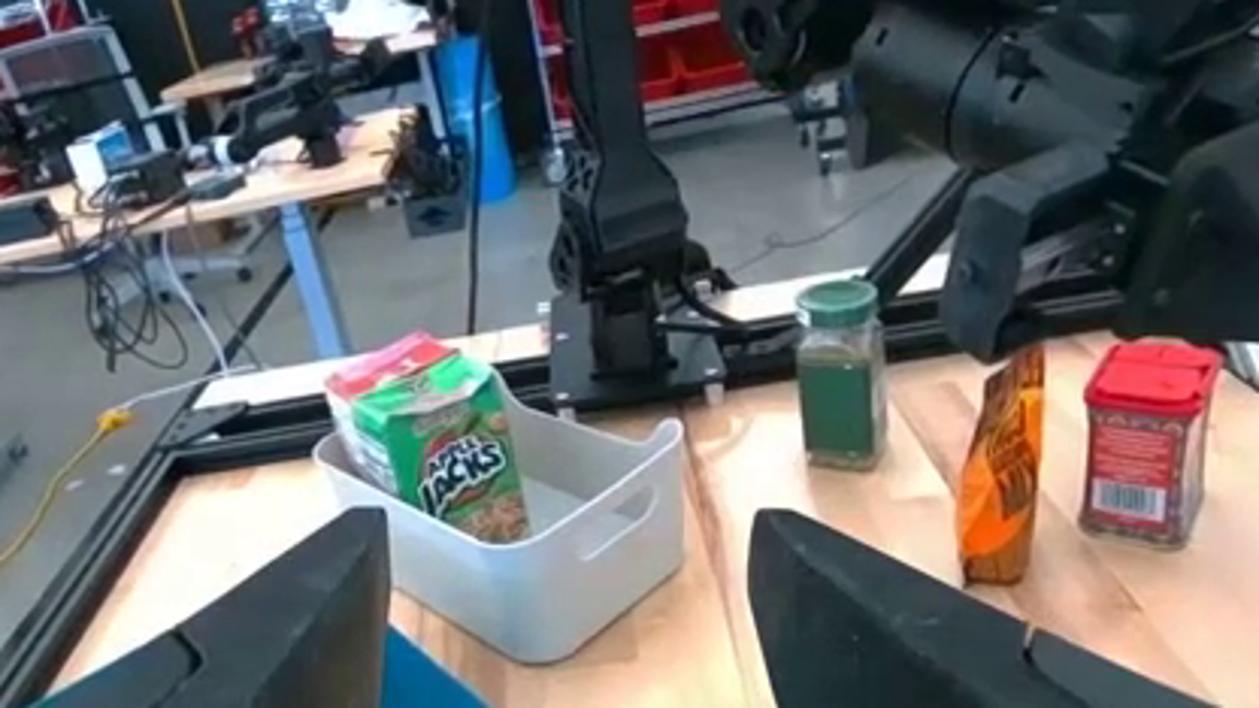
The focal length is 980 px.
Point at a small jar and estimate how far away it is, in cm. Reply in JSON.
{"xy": [836, 352], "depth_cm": 56.0}
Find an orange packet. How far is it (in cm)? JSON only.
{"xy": [1006, 446], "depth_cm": 45.2}
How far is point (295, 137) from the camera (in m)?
2.172
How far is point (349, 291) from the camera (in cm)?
367.0
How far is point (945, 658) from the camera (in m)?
0.070
